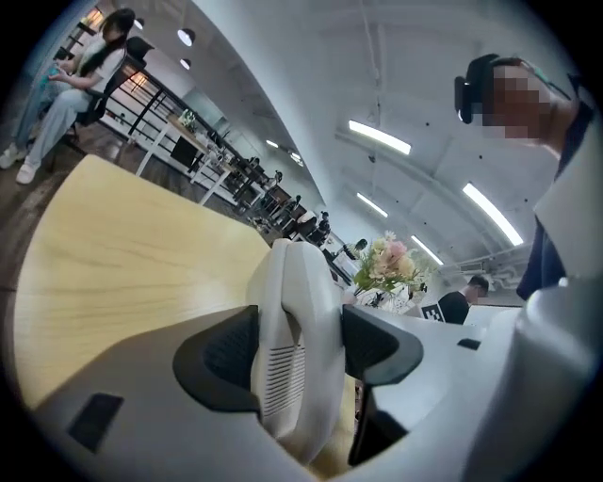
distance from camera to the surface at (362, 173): 4.25 m.
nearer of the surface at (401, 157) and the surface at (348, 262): The surface at (348, 262).
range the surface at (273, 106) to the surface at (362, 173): 3.32 m.
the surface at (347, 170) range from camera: 4.78 m.
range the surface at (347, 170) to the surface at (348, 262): 3.99 m.
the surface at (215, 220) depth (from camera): 0.39 m.
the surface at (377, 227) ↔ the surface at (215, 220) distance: 5.55 m.
